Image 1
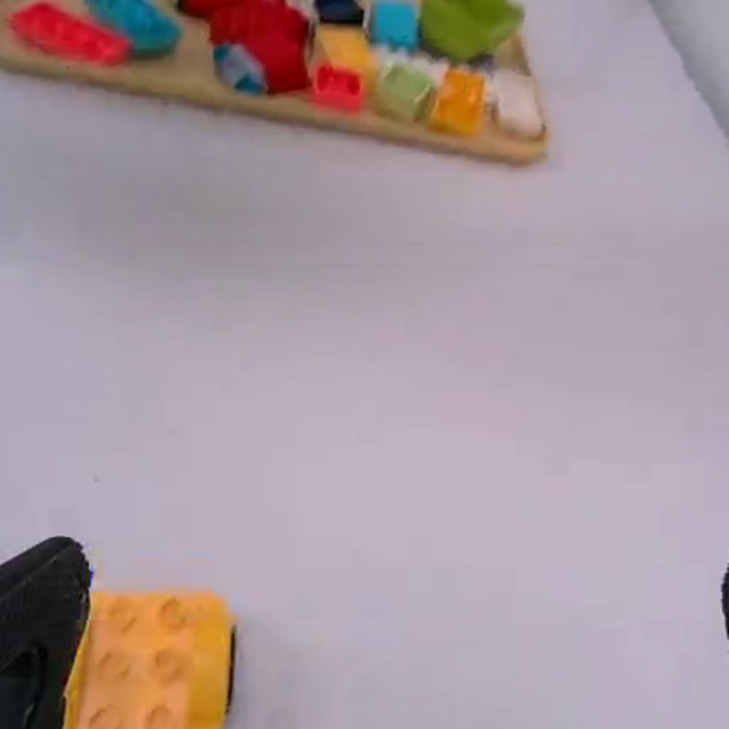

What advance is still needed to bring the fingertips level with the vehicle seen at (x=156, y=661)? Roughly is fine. 3 inches
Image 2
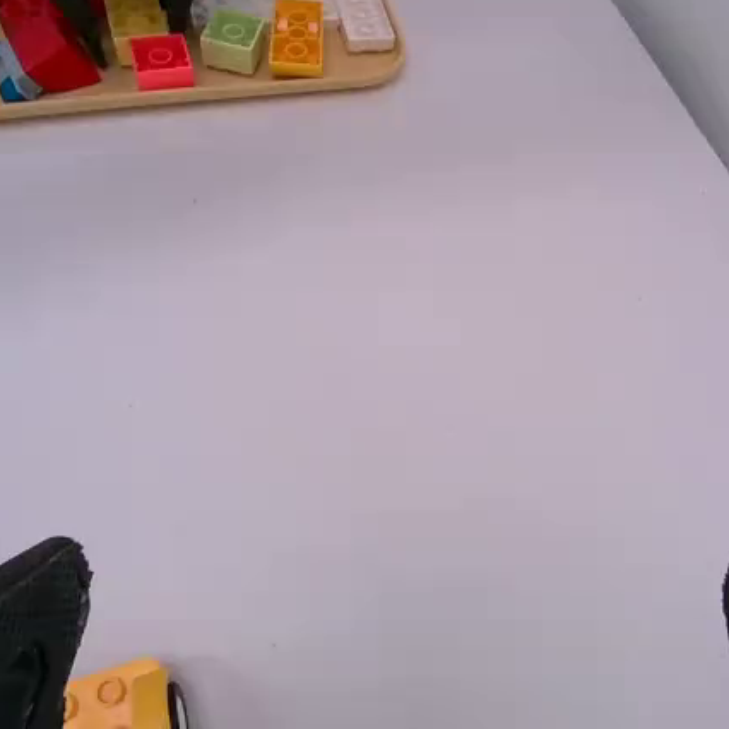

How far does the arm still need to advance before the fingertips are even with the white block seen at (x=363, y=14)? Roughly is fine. 17 inches
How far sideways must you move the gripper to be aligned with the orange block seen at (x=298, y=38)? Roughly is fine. left: 3 inches
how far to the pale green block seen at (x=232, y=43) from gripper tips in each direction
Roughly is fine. left: 4 inches, up: 2 inches and forward: 15 inches
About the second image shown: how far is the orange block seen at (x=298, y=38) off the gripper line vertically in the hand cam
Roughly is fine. up: 2 inches
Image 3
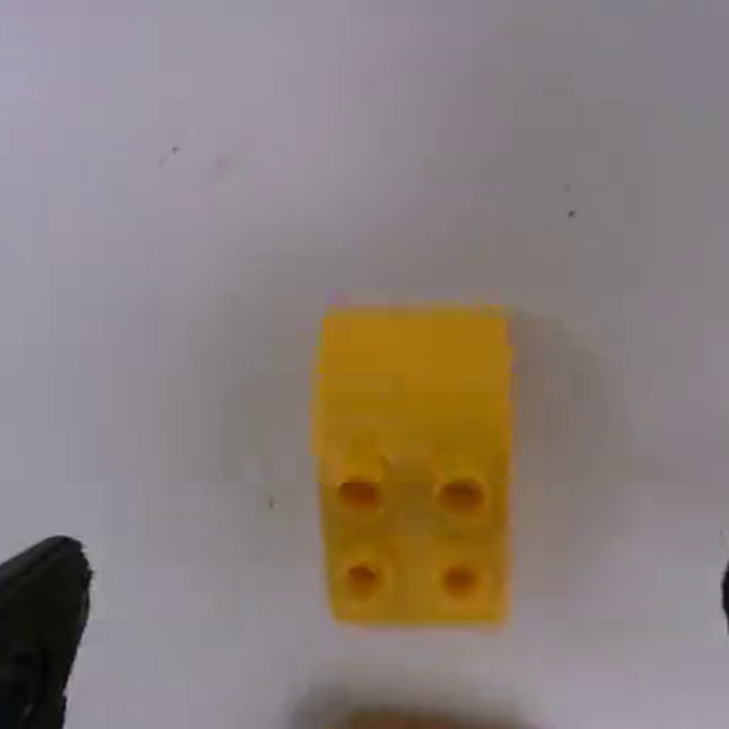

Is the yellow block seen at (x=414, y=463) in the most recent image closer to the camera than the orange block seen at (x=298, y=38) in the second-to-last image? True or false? true
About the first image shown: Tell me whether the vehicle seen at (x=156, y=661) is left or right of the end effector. left
